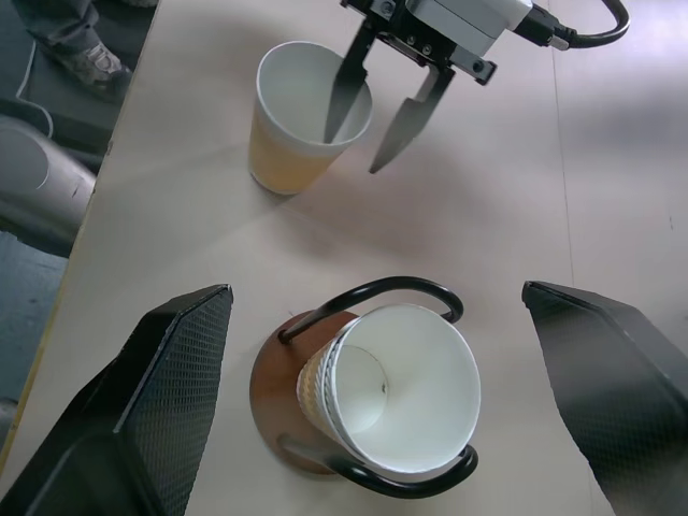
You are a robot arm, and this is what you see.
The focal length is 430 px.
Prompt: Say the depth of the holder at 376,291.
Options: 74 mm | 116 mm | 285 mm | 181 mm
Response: 181 mm

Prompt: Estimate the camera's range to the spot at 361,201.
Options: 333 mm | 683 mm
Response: 333 mm

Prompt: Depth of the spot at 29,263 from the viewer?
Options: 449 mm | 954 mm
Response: 954 mm

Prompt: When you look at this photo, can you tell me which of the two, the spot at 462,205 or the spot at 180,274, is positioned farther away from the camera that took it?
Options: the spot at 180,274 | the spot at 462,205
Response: the spot at 462,205

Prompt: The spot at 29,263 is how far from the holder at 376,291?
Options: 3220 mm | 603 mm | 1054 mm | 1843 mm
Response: 1054 mm

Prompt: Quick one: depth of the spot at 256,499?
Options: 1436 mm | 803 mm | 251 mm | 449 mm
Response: 251 mm

